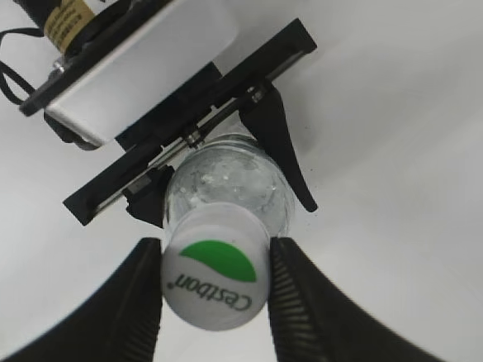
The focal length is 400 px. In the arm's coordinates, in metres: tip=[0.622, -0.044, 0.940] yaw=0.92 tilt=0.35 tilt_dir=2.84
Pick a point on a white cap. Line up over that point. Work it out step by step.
White cap: at (215, 279)
Where the gripper would land: (216, 268)
Error right in the image ~ 0.003 m
Error up in the image ~ 0.003 m
Image right, in the arm's axes = (cos(yaw), sin(yaw)) = (cos(0.92), sin(0.92)) = (0.606, 0.796)
Image up, in the arm's axes = (-sin(yaw), cos(yaw)) = (-0.796, 0.606)
Move = error right * image right + error up * image up = 0.003 * (0.606, 0.796) + 0.003 * (-0.796, 0.606) = (-0.001, 0.004) m
New position = tip + move = (0.622, -0.044) + (-0.001, 0.004) = (0.621, -0.040) m
Length of the move = sqrt((-0.001)**2 + 0.004**2) = 0.004 m
Lined up to begin with (within 0.02 m)? 0.004 < 0.02, so yes
